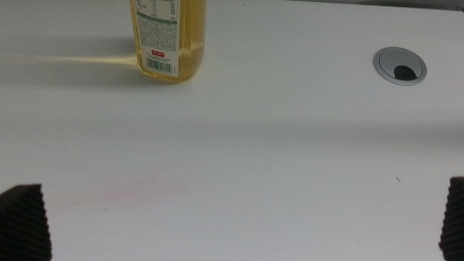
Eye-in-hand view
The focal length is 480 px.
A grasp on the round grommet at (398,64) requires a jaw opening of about 5.5cm.
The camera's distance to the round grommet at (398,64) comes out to 51.1cm.
